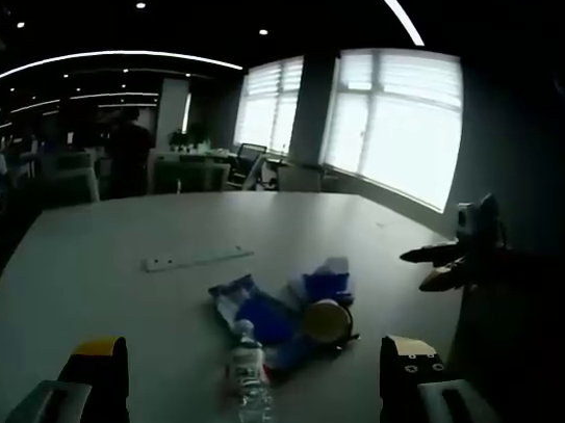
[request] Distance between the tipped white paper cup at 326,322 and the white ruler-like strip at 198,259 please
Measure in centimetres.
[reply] 35.6 centimeters
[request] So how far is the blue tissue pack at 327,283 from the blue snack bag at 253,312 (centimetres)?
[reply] 17.8 centimeters
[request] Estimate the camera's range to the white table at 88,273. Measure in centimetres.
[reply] 36.2 centimeters
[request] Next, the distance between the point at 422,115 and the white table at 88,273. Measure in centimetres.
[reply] 289.0 centimeters
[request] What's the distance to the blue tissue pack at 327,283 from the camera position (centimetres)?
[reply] 46.3 centimeters
